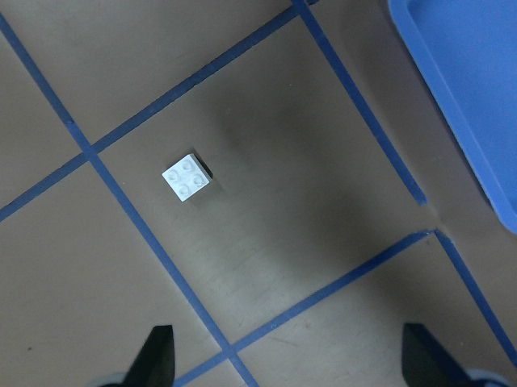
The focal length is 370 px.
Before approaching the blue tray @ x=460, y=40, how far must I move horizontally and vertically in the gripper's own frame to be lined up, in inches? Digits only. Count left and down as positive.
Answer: [-5.9, -6.5]
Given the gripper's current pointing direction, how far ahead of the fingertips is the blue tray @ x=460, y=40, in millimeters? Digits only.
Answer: 164
